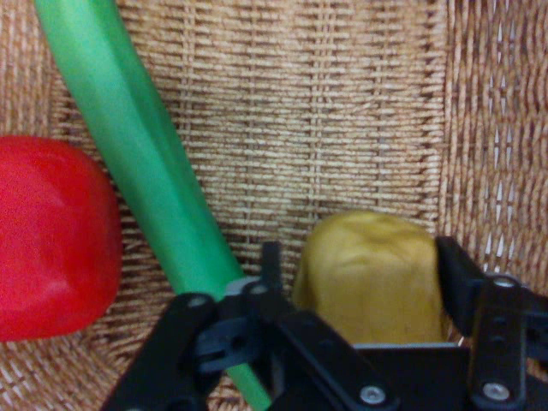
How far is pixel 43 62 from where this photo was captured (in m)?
0.23

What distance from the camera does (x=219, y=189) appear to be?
0.759ft

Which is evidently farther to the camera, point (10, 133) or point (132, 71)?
point (10, 133)

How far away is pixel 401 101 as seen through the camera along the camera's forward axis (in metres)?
0.23

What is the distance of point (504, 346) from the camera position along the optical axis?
10.9cm

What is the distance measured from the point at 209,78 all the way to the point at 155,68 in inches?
0.98

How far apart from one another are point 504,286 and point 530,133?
0.09 m

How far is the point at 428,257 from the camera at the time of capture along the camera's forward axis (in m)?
0.18

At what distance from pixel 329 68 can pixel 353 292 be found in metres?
0.10

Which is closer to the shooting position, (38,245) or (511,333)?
(511,333)

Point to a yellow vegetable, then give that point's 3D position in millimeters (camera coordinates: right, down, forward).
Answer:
(368, 274), at (32, 24, 178)

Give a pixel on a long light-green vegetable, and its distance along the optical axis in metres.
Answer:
(137,163), 0.206 metres

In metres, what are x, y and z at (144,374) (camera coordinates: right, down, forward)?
(-0.027, 0.035, 0.108)

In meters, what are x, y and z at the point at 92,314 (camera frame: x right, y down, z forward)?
(-0.068, 0.041, 0.194)

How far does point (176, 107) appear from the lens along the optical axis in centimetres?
23.5

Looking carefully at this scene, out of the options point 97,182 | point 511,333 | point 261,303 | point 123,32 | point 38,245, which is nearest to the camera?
point 511,333

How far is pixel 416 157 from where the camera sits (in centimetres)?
22.6

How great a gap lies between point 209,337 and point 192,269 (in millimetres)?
77

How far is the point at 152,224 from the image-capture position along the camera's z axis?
0.21 meters
